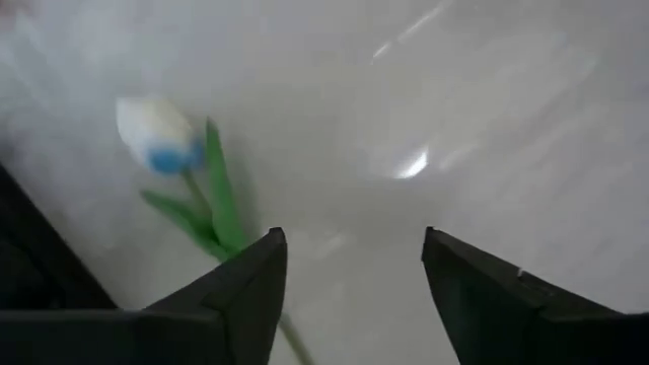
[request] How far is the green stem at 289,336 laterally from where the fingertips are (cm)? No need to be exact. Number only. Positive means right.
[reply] -4
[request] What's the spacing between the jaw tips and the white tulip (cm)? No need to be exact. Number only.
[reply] 14
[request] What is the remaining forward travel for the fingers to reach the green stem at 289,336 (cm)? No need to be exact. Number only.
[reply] 7
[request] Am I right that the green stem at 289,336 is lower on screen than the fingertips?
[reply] yes
